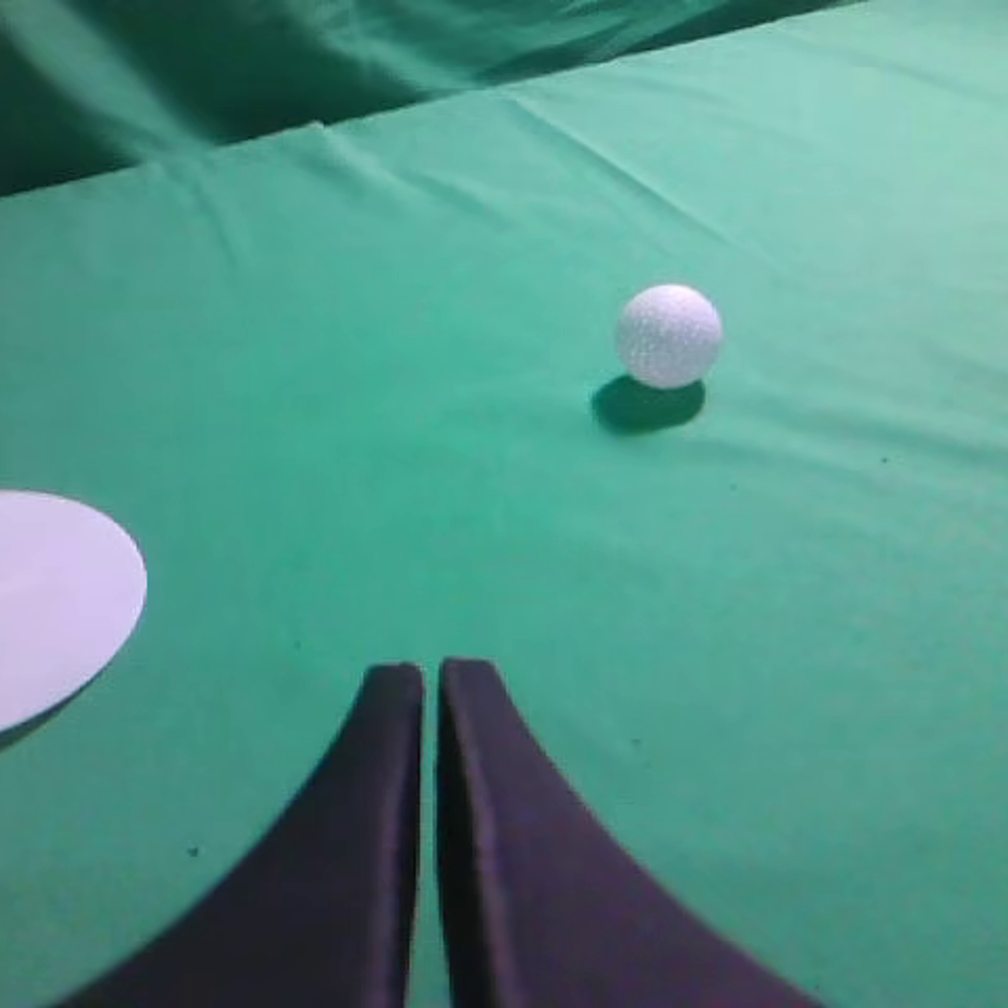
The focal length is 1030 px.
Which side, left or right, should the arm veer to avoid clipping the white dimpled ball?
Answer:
Left.
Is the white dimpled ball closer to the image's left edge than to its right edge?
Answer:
No.
